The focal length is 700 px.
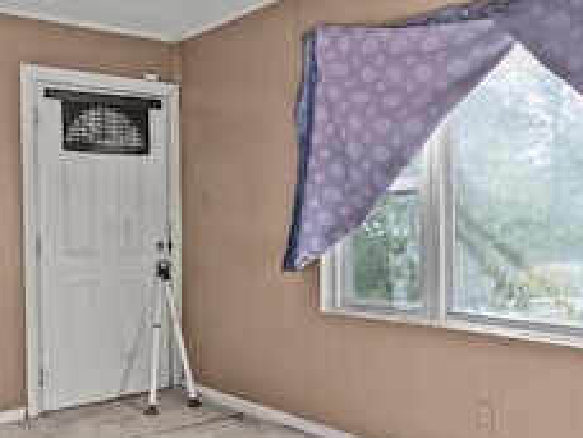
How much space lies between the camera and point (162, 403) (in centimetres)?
437

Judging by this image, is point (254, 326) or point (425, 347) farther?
point (254, 326)

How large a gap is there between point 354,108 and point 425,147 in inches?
15.1

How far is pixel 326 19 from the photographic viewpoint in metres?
3.64

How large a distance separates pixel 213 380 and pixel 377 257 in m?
1.54

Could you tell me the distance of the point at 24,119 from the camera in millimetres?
4024

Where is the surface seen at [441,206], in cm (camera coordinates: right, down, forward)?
(67, -6, 322)

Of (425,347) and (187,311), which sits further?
(187,311)

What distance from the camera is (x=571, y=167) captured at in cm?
275

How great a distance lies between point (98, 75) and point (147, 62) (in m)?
0.40

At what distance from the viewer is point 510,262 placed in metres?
2.98

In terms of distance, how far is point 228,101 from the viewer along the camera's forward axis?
14.1 ft

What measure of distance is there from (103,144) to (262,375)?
1751 millimetres

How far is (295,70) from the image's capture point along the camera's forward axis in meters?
3.83

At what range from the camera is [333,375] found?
3672mm

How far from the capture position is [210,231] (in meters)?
4.46

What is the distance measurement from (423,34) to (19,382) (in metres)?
2.97

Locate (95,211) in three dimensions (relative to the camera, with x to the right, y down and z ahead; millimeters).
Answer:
(-1256, -54, 4342)

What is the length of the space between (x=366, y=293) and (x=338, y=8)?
146cm

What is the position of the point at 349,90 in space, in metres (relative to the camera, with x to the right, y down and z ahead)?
(0.27, -0.62, 3.38)
